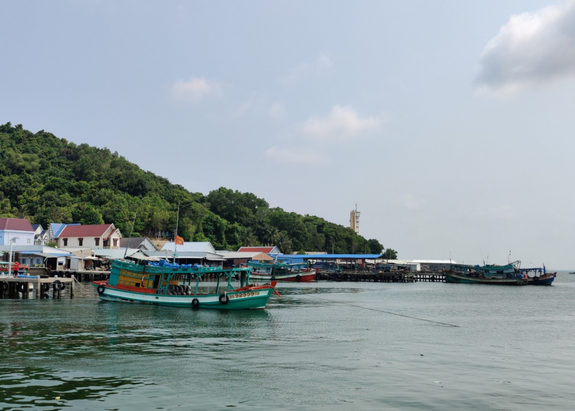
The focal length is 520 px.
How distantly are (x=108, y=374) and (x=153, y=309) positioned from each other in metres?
22.4

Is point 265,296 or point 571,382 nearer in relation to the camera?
point 571,382

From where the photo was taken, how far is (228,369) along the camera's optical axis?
18.6 m

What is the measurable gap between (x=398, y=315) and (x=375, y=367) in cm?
1956

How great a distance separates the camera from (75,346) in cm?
2230

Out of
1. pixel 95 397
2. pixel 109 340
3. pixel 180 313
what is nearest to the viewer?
pixel 95 397

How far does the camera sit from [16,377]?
1657 cm

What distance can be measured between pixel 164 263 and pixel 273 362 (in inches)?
947

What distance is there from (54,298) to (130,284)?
787 centimetres

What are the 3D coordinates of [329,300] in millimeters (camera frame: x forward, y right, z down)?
(51715, 4215, 9494)

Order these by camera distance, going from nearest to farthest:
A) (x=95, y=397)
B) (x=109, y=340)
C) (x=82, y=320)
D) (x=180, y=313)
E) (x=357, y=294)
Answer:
(x=95, y=397)
(x=109, y=340)
(x=82, y=320)
(x=180, y=313)
(x=357, y=294)

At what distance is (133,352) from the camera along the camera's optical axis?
844 inches

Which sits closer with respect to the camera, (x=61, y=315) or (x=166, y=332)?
(x=166, y=332)

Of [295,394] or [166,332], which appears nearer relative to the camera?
[295,394]

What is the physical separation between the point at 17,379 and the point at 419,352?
15767 millimetres

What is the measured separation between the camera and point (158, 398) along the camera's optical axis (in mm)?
14616

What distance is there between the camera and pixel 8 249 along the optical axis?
76063 mm

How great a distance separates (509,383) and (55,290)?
131 ft

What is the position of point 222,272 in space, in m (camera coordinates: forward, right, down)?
(39.51, -4.99, 5.12)

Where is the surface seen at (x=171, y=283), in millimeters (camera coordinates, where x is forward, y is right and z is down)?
(42157, -9471, 6385)

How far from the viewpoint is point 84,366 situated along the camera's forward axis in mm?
18363

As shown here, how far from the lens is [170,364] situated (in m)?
19.2

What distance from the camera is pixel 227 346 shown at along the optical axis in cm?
2352
